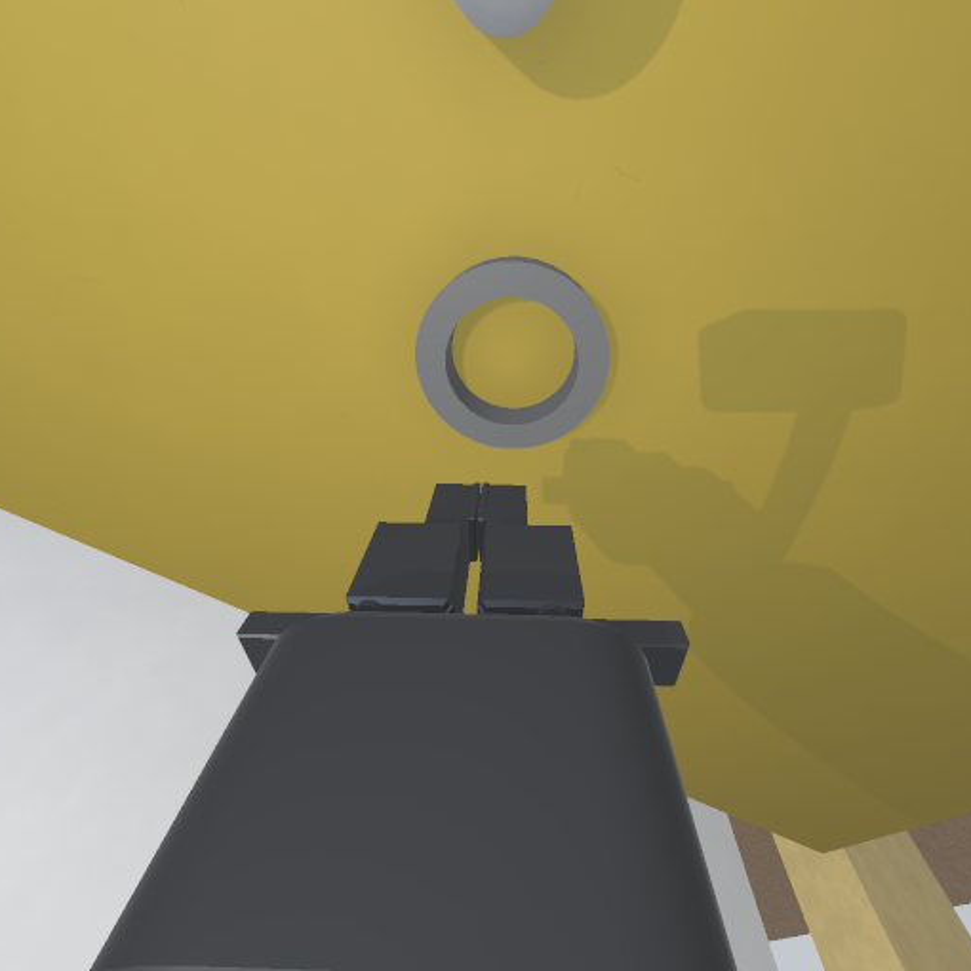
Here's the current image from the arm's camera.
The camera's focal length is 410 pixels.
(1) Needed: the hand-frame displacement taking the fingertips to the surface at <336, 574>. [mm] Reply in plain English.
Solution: It needs 147 millimetres to the left, 200 millimetres down and 152 millimetres forward.
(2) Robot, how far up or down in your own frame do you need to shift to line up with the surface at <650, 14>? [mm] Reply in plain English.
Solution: Approximately 154 millimetres up.
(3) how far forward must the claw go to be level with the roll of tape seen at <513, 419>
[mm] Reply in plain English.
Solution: It's 128 millimetres.
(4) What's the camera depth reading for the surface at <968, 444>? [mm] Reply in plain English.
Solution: It's roughly 268 millimetres from the lens.
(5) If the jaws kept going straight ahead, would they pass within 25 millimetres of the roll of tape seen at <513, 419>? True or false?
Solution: false
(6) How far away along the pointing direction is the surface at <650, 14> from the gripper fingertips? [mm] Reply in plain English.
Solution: Still 141 millimetres.
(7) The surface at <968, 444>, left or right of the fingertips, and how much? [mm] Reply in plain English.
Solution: Around 311 millimetres to the right.
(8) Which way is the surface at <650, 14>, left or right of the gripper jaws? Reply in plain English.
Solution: Right, as far as I can tell.
